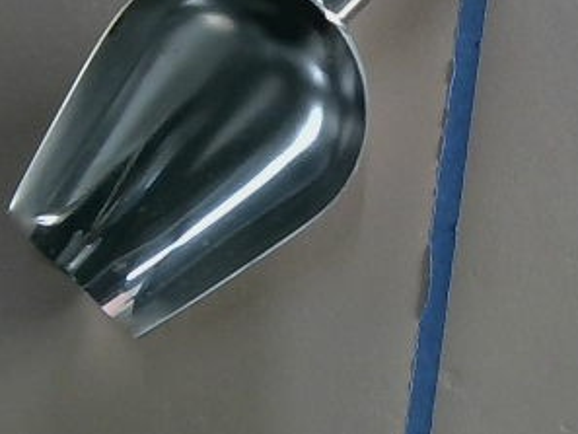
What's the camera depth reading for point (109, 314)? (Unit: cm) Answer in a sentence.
Its depth is about 35.0 cm.
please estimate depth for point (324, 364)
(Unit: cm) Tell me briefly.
35.8 cm, roughly.
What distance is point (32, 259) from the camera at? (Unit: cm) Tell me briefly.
Depth: 36.8 cm.
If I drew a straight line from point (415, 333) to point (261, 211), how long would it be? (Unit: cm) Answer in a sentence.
It's about 8.0 cm.
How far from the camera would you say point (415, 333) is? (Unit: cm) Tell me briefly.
Close to 35.2 cm.
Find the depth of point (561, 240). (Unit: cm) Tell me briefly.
Roughly 34.1 cm from the viewpoint.
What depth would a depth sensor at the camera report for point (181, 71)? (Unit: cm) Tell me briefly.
Somewhere near 31.9 cm.
